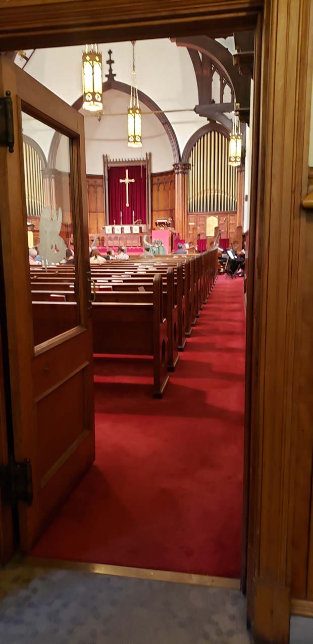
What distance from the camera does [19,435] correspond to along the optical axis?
1.60m

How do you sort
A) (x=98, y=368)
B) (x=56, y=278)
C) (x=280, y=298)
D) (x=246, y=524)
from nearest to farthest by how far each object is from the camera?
(x=280, y=298), (x=246, y=524), (x=56, y=278), (x=98, y=368)

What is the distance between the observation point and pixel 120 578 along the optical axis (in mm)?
1527

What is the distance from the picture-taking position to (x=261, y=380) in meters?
1.21

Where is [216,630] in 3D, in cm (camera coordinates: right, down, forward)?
(17, 88, 132)

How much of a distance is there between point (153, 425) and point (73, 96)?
46.2 feet

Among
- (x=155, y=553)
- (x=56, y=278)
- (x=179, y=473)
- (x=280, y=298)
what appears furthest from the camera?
(x=56, y=278)

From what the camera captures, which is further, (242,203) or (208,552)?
(242,203)

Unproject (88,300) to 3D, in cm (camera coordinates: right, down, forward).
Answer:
(-32, -10, 214)

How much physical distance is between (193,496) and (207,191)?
14598 mm

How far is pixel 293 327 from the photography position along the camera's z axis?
46.0 inches

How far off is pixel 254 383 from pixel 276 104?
0.71m

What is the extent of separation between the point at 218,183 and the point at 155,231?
123 inches

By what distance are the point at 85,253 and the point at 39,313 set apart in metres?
0.38

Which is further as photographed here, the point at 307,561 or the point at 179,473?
the point at 179,473

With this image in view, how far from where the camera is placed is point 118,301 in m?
3.64

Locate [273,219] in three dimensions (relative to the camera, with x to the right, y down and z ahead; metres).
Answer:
(0.29, -0.25, 1.13)

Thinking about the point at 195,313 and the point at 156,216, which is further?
the point at 156,216

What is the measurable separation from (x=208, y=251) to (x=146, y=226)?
7.74 metres

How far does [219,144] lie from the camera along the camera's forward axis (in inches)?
592

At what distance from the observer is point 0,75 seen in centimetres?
141

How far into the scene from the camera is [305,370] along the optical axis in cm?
120

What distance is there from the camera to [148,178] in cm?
1641
